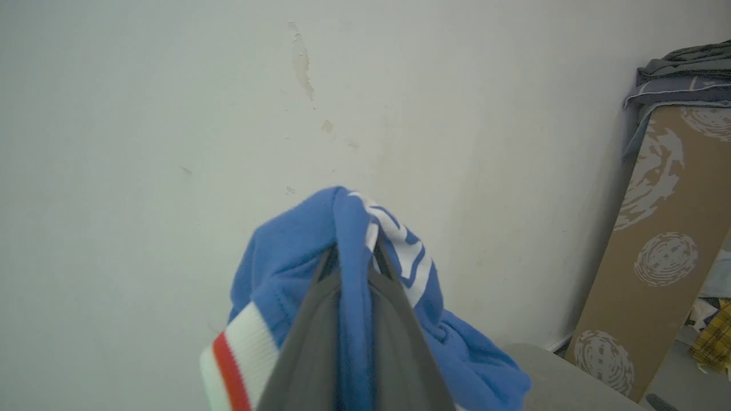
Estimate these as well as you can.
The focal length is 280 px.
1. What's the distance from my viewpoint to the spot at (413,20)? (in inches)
14.9 inches.
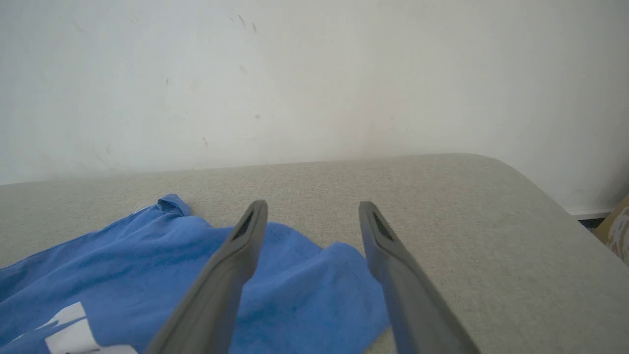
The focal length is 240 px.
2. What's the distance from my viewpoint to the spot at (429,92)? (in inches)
17.5 inches.
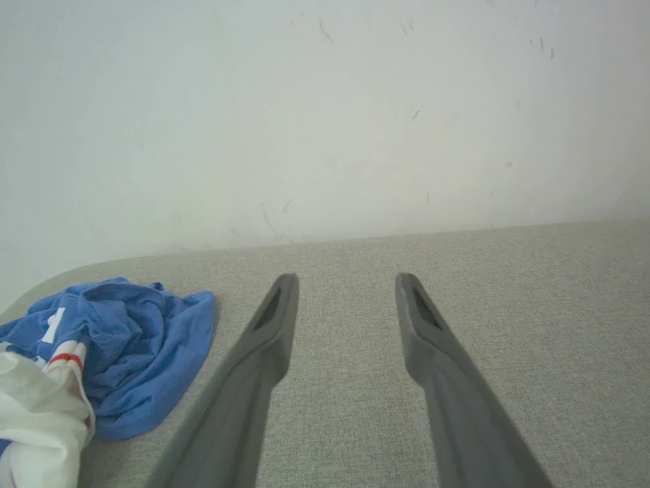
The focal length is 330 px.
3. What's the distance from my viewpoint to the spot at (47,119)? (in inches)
18.4 inches.
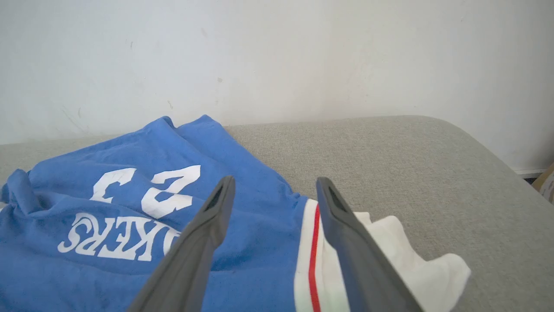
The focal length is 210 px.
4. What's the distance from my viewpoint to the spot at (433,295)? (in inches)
5.9 inches.
